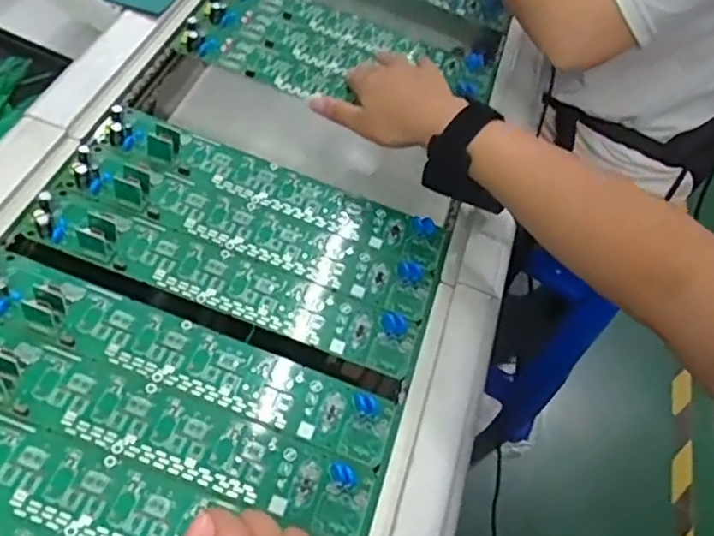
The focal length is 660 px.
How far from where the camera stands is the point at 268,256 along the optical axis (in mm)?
478

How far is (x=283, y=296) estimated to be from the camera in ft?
1.515

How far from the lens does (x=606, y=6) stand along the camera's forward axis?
562 mm

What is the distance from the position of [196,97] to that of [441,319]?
1.288ft

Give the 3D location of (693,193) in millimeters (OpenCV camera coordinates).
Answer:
(432, -95, 843)

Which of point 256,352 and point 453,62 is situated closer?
point 256,352

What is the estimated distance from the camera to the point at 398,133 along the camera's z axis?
0.489 m

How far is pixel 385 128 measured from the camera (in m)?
0.499

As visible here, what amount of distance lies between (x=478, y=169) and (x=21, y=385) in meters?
0.321

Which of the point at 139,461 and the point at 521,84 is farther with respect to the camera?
the point at 521,84

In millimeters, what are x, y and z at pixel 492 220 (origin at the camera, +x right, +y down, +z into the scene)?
(109, -38, 528)

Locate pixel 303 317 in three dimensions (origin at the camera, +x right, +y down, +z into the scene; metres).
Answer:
(-0.037, 0.034, 0.457)

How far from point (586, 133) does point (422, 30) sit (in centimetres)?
25.6

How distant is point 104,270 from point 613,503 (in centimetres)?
121.8

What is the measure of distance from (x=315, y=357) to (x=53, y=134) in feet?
0.840

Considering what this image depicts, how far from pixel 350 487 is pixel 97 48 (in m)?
0.406

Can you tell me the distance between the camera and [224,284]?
1.499 feet

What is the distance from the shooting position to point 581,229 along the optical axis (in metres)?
0.423

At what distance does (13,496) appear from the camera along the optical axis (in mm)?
354

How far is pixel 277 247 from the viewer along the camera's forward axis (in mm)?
483

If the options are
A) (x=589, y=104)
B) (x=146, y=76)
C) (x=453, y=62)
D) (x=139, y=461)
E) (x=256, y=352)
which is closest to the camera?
(x=139, y=461)

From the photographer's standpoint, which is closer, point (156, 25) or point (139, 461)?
point (139, 461)

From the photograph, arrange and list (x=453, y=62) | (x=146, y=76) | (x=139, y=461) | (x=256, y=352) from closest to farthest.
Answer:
(x=139, y=461) < (x=256, y=352) < (x=146, y=76) < (x=453, y=62)
